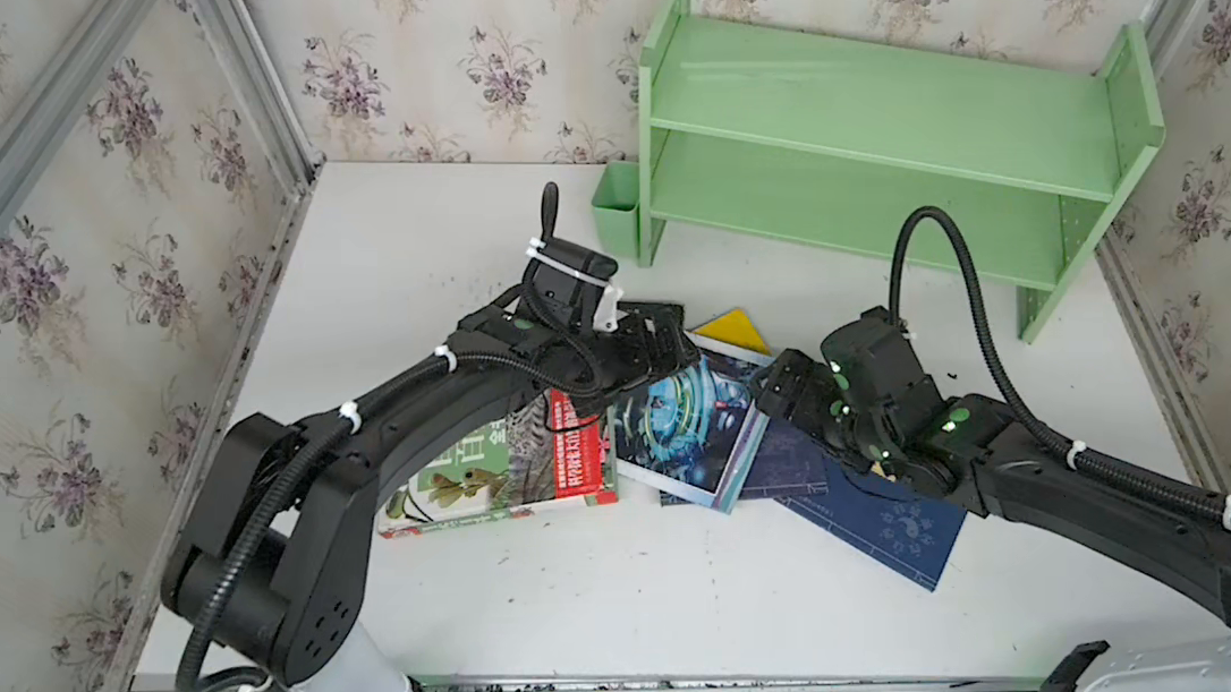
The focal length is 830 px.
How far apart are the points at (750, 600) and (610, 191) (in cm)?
54.5
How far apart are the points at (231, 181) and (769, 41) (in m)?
0.73
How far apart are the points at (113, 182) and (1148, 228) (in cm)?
129.0
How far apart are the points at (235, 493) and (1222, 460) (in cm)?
106.0
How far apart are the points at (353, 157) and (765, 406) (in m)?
0.80
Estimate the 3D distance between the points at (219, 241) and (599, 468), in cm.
60.5
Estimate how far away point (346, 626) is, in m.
0.48
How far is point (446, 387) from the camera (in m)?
0.56
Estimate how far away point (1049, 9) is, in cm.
111.2
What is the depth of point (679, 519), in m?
0.88
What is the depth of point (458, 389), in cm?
56.8
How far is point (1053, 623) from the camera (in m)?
0.84
